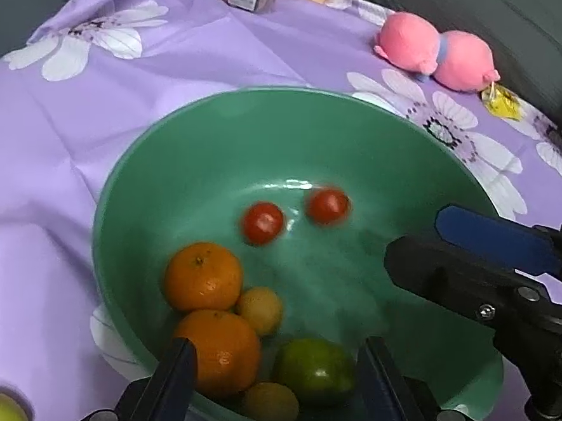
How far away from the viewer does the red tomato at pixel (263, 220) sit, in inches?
9.4 in.

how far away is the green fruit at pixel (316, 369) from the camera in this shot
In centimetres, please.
17.6 cm.

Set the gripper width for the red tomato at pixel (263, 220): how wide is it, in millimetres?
28 mm.

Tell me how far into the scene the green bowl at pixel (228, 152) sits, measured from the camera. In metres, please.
0.241 m.

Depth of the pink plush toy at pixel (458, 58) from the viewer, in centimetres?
45.0 cm.

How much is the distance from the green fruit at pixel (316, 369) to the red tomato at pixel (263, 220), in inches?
3.9 in.

